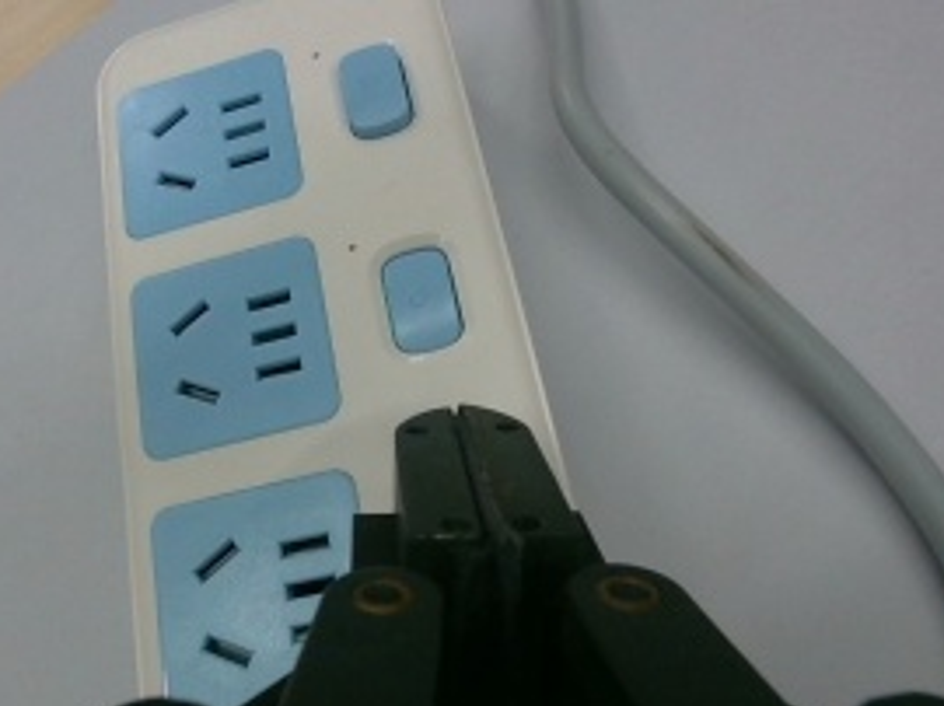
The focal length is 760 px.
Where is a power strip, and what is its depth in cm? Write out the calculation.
Location: (319, 312)
Edge pixels: (118, 366), (526, 334)
Apparent size = sqrt((526 - 118)**2 + (366 - 334)**2) = 409 px
Actual size ~ 6.9 cm
Distance = focal length * actual size / apparent size = 760 * 6.9 / 409 = 12.8 cm
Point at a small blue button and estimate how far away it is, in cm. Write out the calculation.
Location: (424, 305)
Edge pixels: (391, 308), (452, 294)
Apparent size = sqrt((452 - 391)**2 + (308 - 294)**2) = 63 px
Actual size ~ 1.0 cm
Distance = focal length * actual size / apparent size = 760 * 1.0 / 63 = 12.1 cm
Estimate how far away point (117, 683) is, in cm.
14.6
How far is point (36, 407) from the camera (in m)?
0.17
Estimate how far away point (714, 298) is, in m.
0.14
